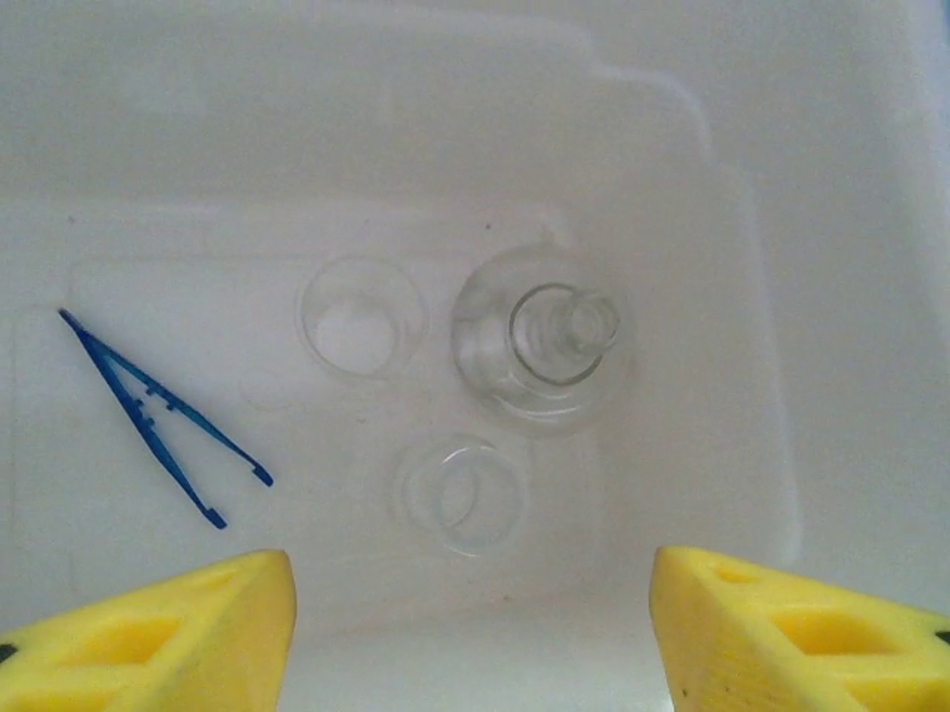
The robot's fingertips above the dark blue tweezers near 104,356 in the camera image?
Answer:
no
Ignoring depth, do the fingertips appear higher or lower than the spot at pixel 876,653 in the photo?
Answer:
higher
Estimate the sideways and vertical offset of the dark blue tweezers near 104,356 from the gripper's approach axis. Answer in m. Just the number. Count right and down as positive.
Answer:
-0.148, 0.031
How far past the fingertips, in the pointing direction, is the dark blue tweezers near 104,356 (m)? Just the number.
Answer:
0.144
